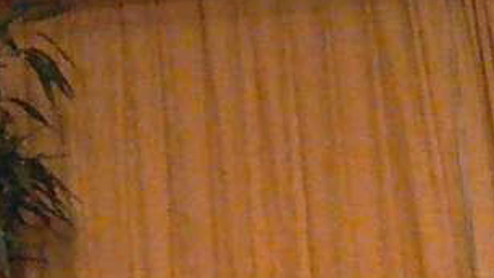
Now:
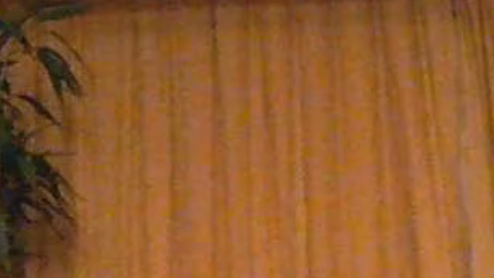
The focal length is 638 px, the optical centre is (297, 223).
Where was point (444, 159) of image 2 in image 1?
[442, 141]
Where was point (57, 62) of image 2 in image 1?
[45, 63]
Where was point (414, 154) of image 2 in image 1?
[411, 137]
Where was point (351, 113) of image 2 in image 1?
[346, 100]
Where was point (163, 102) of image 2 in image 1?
[156, 98]
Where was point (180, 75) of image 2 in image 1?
[171, 69]
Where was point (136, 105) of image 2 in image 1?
[128, 102]
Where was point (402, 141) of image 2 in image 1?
[399, 125]
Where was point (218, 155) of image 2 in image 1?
[214, 149]
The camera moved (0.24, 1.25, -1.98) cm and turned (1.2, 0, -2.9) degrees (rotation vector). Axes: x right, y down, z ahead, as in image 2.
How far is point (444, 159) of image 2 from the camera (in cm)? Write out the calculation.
Same point in image 1: (442, 141)
Lens distortion: small
Without the rotation = (442, 141) rotated by (-1.2, 0, 2.9) degrees = (445, 162)
Shift in y = 162 - 159 = 3 px, too small to triangulate
Depth ≈ 254.9 cm
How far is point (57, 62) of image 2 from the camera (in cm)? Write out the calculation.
Same point in image 1: (45, 63)
Lens distortion: small
Without the rotation = (45, 63) rotated by (-1.2, 0, 2.9) degrees = (54, 65)
Shift in x = 54 - 57 = -3 px, too small to triangulate
Depth ≈ 208.5 cm
